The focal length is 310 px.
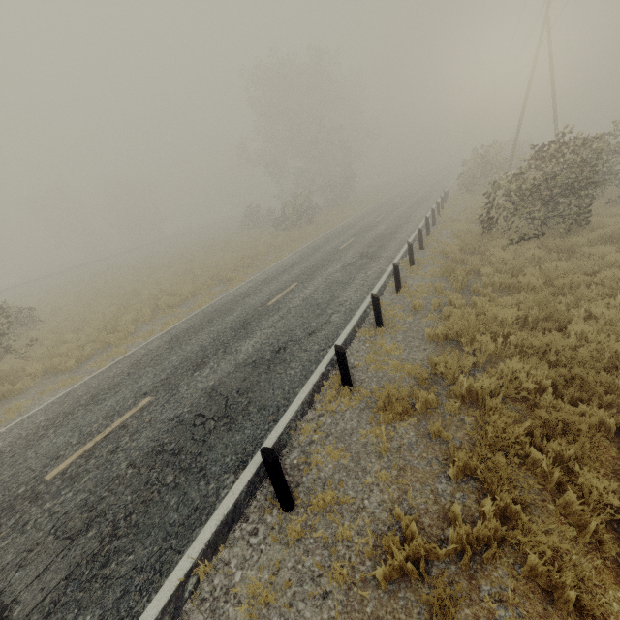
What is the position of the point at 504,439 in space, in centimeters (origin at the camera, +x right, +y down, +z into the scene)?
(269, 179, 429)

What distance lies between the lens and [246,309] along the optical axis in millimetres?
11484

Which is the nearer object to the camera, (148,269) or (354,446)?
(354,446)

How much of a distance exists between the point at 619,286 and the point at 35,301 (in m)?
31.7

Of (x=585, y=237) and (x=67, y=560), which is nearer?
(x=67, y=560)

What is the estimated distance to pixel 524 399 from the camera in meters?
5.29

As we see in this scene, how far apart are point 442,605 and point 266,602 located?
1.83 metres

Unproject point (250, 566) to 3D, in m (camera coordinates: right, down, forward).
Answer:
(-0.72, 3.11, 3.76)

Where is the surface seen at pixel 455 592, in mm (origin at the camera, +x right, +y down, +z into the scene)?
(1348, 2610, 2865)

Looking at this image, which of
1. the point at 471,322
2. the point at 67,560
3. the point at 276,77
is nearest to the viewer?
the point at 67,560

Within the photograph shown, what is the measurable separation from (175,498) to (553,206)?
1590 cm

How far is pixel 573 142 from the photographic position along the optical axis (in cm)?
1030

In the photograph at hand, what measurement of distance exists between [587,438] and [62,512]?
25.0 ft

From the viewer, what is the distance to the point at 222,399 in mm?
6645

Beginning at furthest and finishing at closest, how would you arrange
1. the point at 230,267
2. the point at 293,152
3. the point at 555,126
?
the point at 293,152
the point at 555,126
the point at 230,267

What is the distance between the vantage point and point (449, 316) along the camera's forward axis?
8.10 metres

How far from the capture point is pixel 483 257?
37.7 feet

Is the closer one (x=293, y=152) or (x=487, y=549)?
(x=487, y=549)

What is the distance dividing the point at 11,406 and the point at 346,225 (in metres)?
21.8

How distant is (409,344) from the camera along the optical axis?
7434 mm

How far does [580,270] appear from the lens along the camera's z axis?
8.84 m

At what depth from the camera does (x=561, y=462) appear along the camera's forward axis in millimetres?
4141
